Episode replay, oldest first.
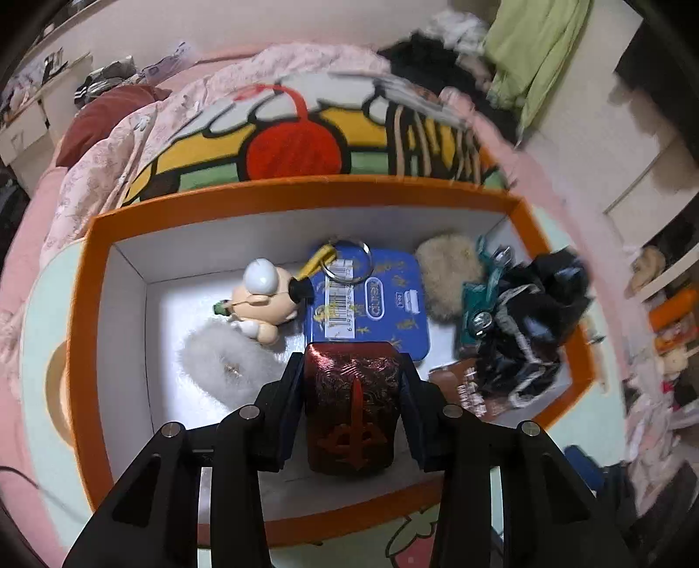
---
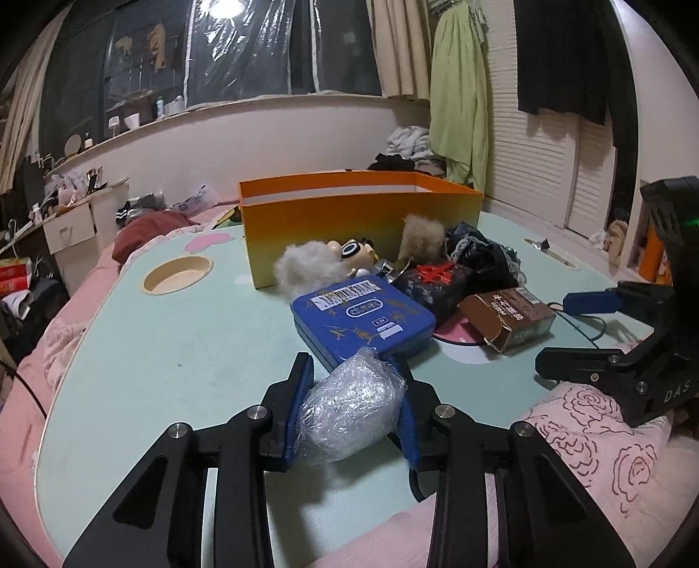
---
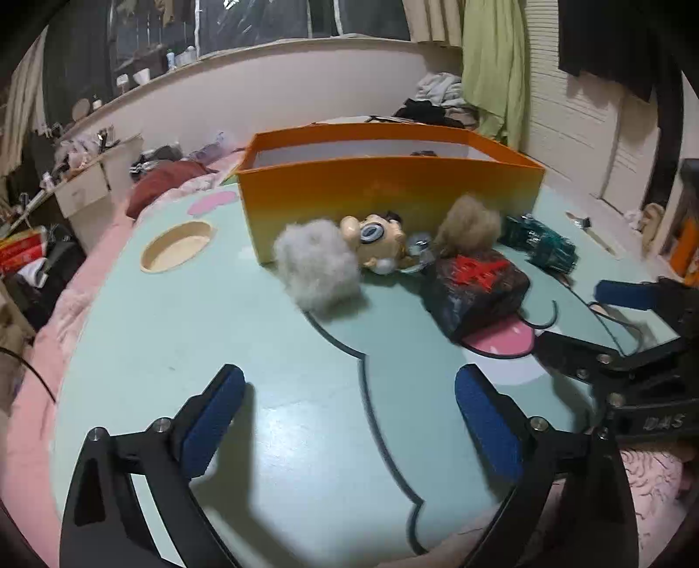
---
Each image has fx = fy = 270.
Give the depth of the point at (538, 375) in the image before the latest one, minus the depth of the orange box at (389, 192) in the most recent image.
-49 mm
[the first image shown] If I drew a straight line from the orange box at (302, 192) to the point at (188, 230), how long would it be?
64 mm
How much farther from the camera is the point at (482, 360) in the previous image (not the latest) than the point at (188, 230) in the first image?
28 mm
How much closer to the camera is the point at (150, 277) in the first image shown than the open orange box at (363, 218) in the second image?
74 mm
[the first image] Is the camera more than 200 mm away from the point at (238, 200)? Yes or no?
no
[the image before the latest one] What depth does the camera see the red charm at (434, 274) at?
181 mm
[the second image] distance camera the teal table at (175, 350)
153 mm
